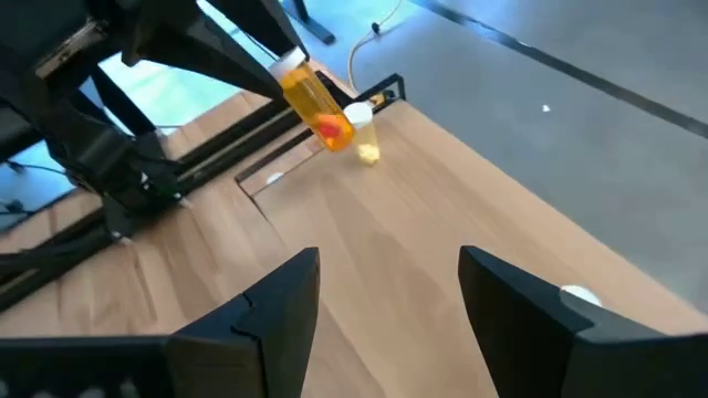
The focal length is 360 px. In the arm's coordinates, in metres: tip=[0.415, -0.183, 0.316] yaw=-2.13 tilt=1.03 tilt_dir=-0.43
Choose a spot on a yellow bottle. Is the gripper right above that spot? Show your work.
Yellow bottle: pixel (305, 94)
Going straight down, the gripper lands at: (432, 378)
Error right in the picture ≈ -0.043 m
Error up in the picture ≈ 0.109 m
Picture right, in the arm's axes = (cos(yaw), sin(yaw)) = (cos(-2.13), sin(-2.13)) = (-0.531, -0.848)
Picture up, in the arm's axes = (-sin(yaw), cos(yaw)) = (0.848, -0.531)
Move = error right × picture right + error up × picture up = -0.043 × (-0.531, -0.848) + 0.109 × (0.848, -0.531) = (0.115, -0.021) m
Goal = tip + move = (0.415, -0.183) + (0.115, -0.021) = (0.530, -0.204) m
Distance to move = √(0.115² + (-0.021)²) = 0.117 m
Lined up (within 0.02 m)? 0.117 ≥ 0.02, so no
